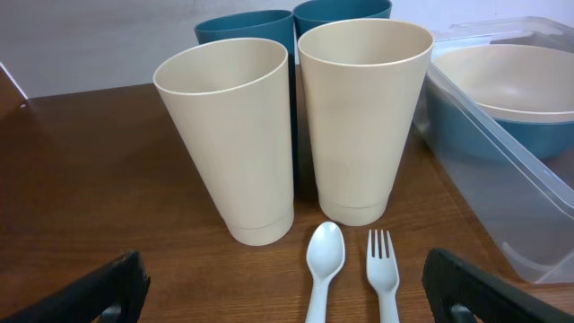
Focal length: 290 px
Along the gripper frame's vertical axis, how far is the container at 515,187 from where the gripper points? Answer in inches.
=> Down by 1.4 in
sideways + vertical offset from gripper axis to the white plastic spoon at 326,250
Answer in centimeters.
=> Right by 3.4 cm; down by 11.1 cm
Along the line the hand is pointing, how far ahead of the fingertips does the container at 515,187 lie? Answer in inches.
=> 4.2 in
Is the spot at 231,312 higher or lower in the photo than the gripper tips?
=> Lower
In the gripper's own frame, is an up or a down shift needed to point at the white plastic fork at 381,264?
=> Down
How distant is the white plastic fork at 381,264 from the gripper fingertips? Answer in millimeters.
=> 178 mm
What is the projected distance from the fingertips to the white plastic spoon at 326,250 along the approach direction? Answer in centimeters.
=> 12.6 cm
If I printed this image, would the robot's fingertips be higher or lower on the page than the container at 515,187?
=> Lower
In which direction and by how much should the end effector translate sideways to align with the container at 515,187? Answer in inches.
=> Right by 6.4 in
